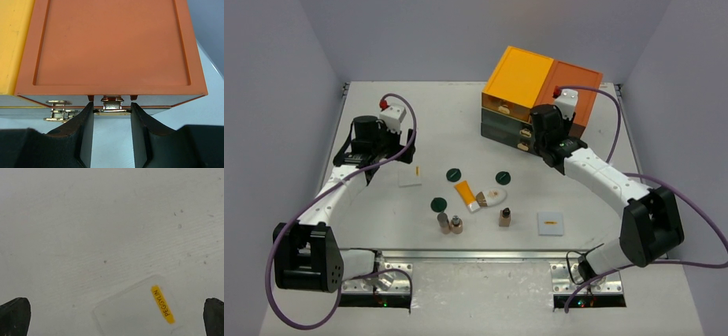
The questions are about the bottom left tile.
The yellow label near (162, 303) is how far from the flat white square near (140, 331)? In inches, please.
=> 1.4
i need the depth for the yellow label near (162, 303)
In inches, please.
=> 10.9
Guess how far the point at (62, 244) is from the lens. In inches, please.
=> 12.1
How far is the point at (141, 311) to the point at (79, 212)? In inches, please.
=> 4.8
